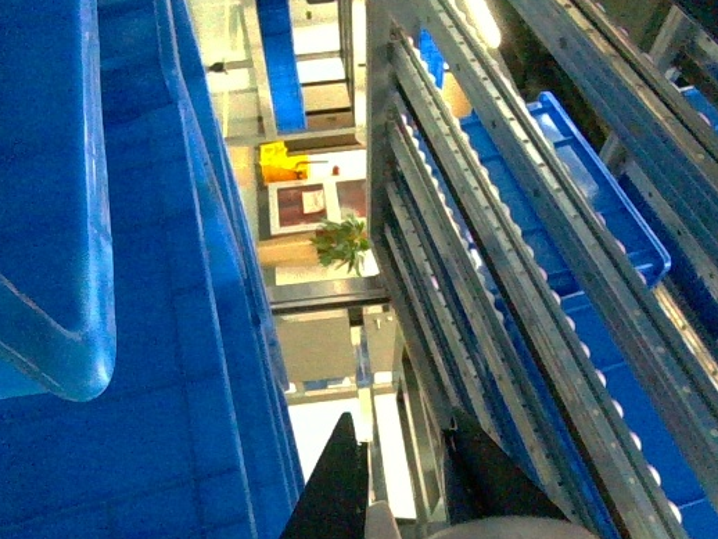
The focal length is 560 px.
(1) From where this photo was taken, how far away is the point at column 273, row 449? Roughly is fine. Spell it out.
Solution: Sixty-two centimetres.
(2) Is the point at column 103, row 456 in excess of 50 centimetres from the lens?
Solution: No.
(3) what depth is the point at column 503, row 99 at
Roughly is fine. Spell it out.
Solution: Sixty-nine centimetres.
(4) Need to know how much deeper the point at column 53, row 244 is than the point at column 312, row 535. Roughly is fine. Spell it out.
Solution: Nine centimetres.
